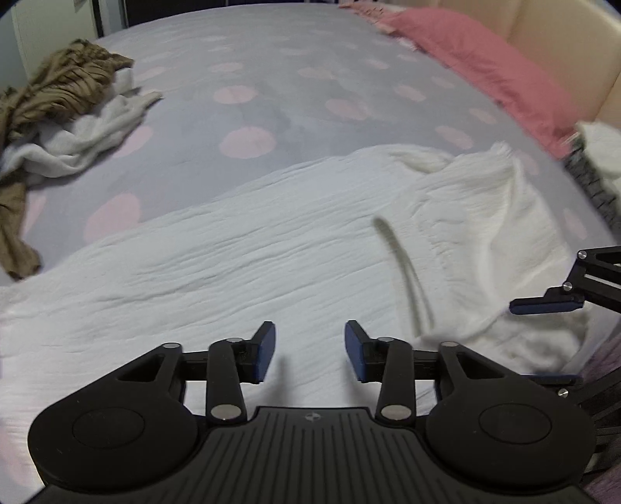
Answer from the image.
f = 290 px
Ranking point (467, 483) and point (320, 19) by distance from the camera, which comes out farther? Point (320, 19)
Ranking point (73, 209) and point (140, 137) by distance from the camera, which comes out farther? Point (140, 137)
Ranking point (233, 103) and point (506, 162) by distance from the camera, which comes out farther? Point (233, 103)
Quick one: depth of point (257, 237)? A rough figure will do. 244 mm
